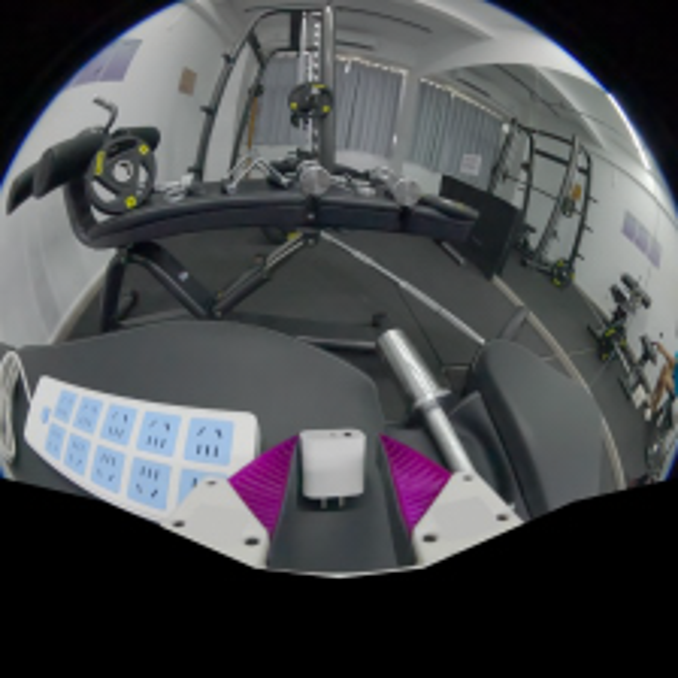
Question: Under 50 centimeters from the camera, the surface at [283, 413]? Yes or no?
Answer: yes

Question: please estimate depth for the surface at [219, 355]
Answer: 25 centimeters

Question: I need to know which is nearer the camera, the surface at [237, 367] or the surface at [494, 228].
Answer: the surface at [237, 367]

Question: the depth at the surface at [485, 222]?
Answer: 188 centimeters

